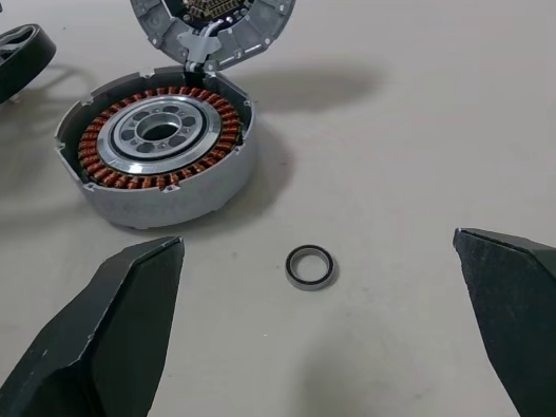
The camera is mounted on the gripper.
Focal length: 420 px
point (504, 258) compared to point (229, 99), nearer:
point (504, 258)
depth at point (367, 67):
25.5cm
point (367, 67) ↔ point (229, 99) distance:
9.5cm
Distance (point (554, 251), point (375, 267)):
9.0cm
direct distance point (504, 258)–point (159, 270):
7.0cm
point (554, 251) camera depth:
7.8cm
point (159, 270) camera distance:
8.6cm
